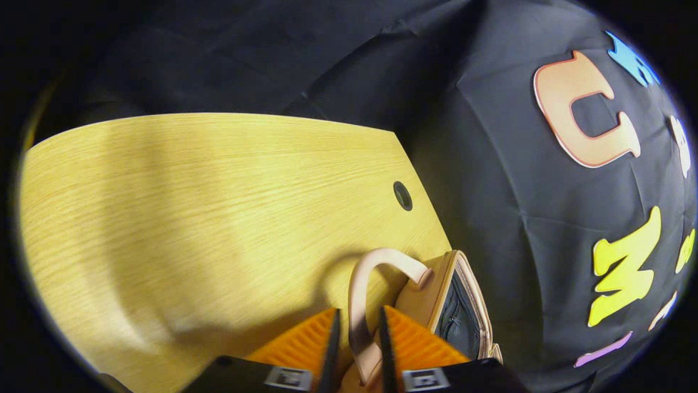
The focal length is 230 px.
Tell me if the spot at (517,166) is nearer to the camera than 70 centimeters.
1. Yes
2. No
1
